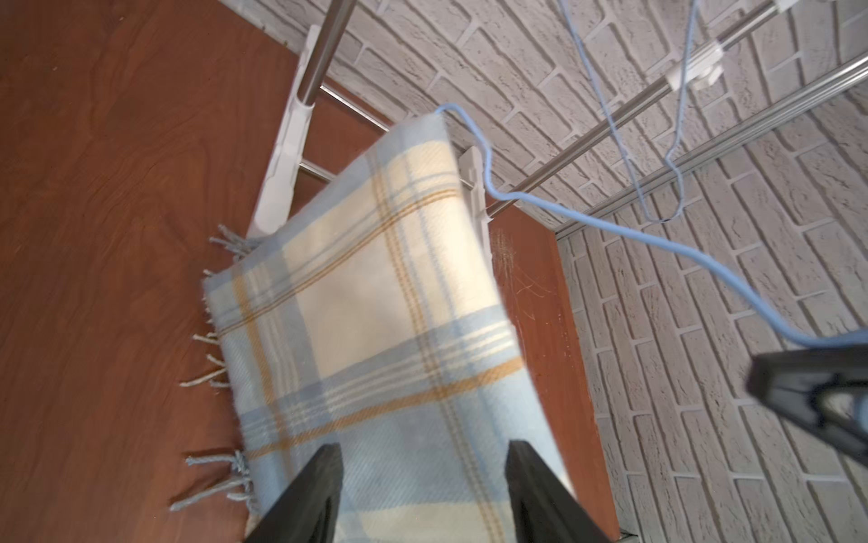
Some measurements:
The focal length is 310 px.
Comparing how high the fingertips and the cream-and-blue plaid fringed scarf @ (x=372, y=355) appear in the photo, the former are lower.
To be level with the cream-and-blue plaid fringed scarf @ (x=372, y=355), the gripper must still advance 10 cm.
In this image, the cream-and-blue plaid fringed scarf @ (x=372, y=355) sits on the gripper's left.
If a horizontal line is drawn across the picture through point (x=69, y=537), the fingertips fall above it.
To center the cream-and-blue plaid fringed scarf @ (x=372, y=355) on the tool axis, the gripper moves 4 cm to the left and 5 cm down.
